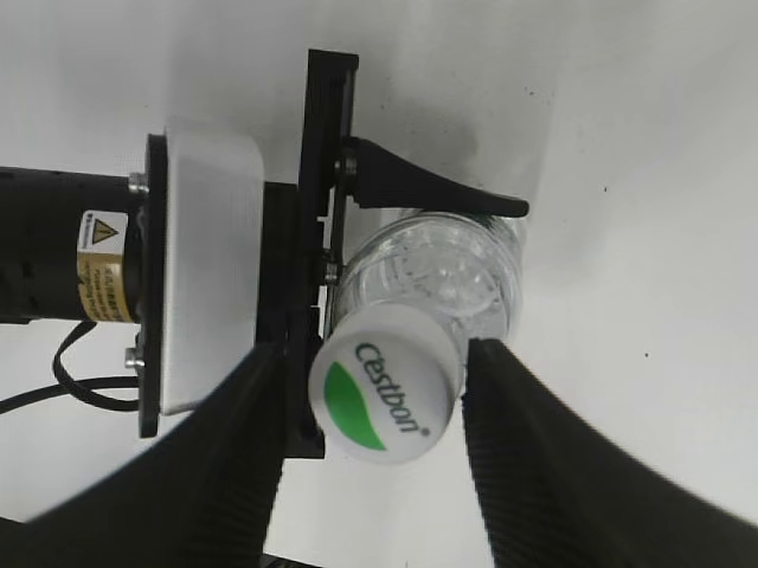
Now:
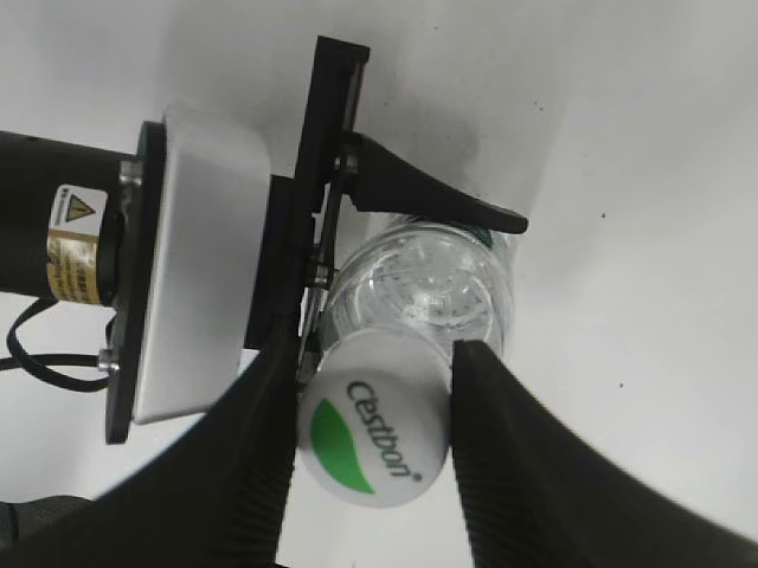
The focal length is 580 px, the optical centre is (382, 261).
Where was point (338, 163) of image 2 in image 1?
[338, 166]
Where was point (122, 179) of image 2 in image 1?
[131, 188]
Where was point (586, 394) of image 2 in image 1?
[612, 371]
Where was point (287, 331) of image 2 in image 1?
[303, 329]
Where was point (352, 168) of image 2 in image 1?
[351, 169]
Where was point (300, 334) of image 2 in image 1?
[321, 334]
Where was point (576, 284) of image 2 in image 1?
[588, 262]
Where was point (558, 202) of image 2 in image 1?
[561, 184]
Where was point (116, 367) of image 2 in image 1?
[141, 363]
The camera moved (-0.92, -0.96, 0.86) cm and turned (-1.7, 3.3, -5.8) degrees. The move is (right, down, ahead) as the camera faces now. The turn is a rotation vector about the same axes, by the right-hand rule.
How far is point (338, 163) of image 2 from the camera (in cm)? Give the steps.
Match in image 1: (338, 166)
Lens distortion: small
With the camera's turn undone = (338, 166) rotated by (1.7, -3.3, 5.8) degrees = (315, 142)
Parallax in x = 315 - 338 = -23 px
Pixels from centre = 315 - 382 = -67 px
Depth = (focal length * move right - pixels from centre * move ahead) / parallax = (580 * (-0.92) - (-67) * 0.86) / (-23) = (-533.6 - (-57.62)) / (-23) = -475.98 / (-23) = 20.7 cm
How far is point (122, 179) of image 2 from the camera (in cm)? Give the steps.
Match in image 1: (131, 188)
Lens distortion: small
With the camera's turn undone = (131, 188) rotated by (1.7, -3.3, 5.8) degrees = (99, 141)
Parallax in y = 141 - 179 = -38 px
Pixels from centre = 141 - 261 = -120 px
Depth = (focal length * move down - pixels from centre * move ahead) / parallax = (580 * (-0.96) - (-120) * 0.86) / (-38) = (-556.8 - (-103.2)) / (-38) = -453.6 / (-38) = 11.9 cm
